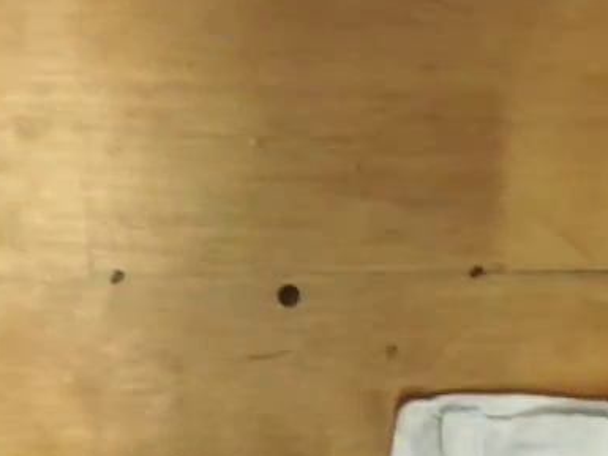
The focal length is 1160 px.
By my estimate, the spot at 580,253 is 48.3 centimeters from the camera.
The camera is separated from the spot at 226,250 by 47.2 centimeters.
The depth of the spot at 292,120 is 47.0 centimeters.
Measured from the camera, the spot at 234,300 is 47.3 centimeters away.
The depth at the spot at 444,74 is 47.3 centimeters.
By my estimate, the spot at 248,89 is 46.7 centimeters from the camera.
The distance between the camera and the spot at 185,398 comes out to 47.5 centimeters.
